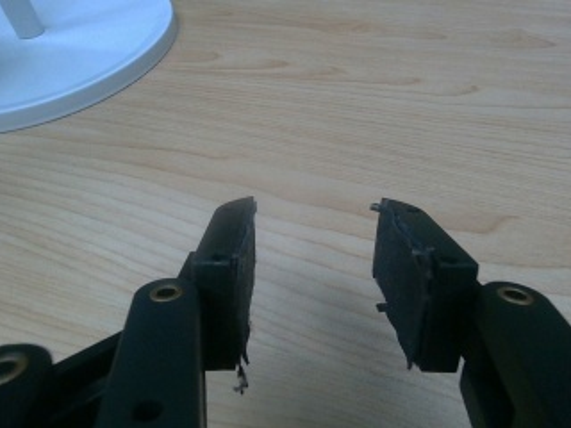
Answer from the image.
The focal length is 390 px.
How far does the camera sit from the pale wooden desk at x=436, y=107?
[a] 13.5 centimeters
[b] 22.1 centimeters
[b] 22.1 centimeters
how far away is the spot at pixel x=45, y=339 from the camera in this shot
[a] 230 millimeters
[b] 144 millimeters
[b] 144 millimeters
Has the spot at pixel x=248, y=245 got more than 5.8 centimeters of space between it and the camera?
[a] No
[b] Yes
[b] Yes
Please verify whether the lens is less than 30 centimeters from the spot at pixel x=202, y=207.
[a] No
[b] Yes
[b] Yes
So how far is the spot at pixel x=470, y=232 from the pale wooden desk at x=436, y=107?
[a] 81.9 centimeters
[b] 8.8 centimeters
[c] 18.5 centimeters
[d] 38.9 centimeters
[b] 8.8 centimeters
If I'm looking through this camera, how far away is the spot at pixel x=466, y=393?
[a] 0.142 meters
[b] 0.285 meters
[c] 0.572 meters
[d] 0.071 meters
[d] 0.071 meters
